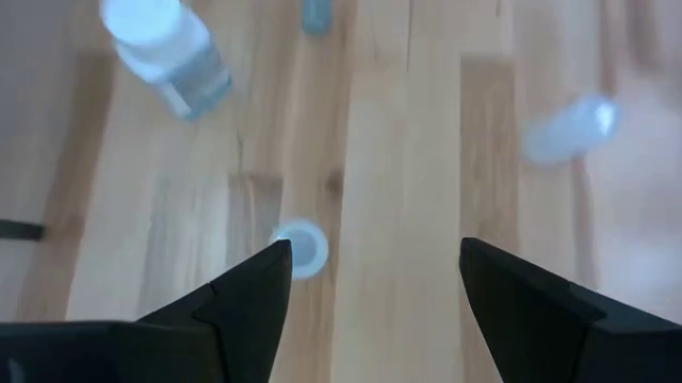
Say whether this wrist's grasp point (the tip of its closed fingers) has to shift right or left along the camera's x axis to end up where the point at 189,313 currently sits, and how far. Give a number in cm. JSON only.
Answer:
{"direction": "left", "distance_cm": 3.8}

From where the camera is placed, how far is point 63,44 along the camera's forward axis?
258mm

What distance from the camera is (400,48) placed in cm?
28.0

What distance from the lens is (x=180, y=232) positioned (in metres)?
0.240

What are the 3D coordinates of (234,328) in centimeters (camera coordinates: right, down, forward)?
(-2.1, 2.5, 6.5)

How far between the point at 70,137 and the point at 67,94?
3.4 cm

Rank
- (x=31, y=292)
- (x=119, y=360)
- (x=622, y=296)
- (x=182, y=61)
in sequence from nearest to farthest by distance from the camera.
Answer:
(x=119, y=360)
(x=182, y=61)
(x=31, y=292)
(x=622, y=296)

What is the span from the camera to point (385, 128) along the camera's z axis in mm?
266

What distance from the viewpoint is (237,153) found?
0.832ft

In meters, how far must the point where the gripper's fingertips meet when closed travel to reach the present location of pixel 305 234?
0.143

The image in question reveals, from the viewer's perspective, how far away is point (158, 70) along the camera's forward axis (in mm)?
189

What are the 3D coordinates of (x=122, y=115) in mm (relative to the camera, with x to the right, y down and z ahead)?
(-164, -59, 252)

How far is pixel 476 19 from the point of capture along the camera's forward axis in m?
0.291

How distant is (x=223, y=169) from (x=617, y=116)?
0.320 m

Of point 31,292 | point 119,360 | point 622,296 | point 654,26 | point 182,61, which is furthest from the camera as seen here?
point 654,26

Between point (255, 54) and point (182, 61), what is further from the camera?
point (255, 54)

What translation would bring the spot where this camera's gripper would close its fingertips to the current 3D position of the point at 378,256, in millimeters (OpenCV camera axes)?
(15, 25, 139)

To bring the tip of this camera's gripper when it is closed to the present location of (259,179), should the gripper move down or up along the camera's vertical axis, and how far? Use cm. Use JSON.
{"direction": "up", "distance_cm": 3.1}

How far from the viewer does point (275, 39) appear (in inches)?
10.74

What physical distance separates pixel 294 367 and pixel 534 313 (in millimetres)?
198

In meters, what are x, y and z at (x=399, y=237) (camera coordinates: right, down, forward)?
(0.040, 0.031, 0.252)

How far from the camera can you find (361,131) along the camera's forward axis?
0.264 metres

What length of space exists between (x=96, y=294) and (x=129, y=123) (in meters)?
0.121

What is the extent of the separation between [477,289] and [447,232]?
166mm

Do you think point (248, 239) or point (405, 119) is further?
point (405, 119)

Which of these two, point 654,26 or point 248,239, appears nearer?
point 248,239

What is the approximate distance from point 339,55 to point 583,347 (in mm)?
260
